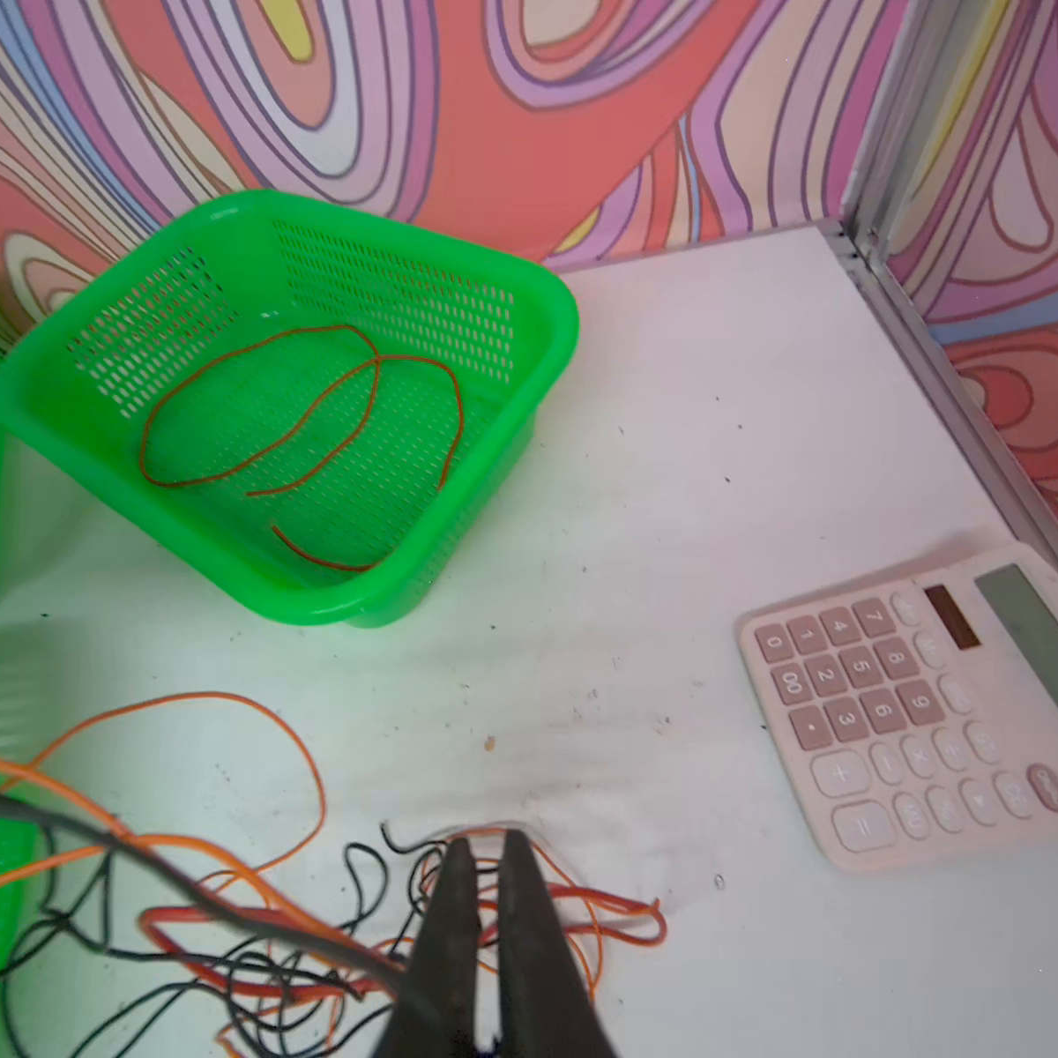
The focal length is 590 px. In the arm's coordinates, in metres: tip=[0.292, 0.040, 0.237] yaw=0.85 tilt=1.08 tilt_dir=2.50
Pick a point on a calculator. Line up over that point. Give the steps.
Calculator: at (967, 721)
Going straight down, the gripper lands at: (549, 927)
Offset right in the picture ~ 0.204 m
Offset up in the picture ~ 0.073 m
Picture right, in the arm's axes = (cos(yaw), sin(yaw)) = (cos(0.85), sin(0.85)) = (0.660, 0.751)
Picture up, in the arm's axes = (-sin(yaw), cos(yaw)) = (-0.751, 0.660)
Move = offset right * picture right + offset up * picture up = 0.204 * (0.660, 0.751) + 0.073 * (-0.751, 0.660) = (0.080, 0.201) m
New position = tip + move = (0.292, 0.040) + (0.080, 0.201) = (0.372, 0.241) m
Distance to move = sqrt(0.080**2 + 0.201**2) = 0.216 m
Lined up to begin with (within 0.02 m)? 0.216 >= 0.02, so no
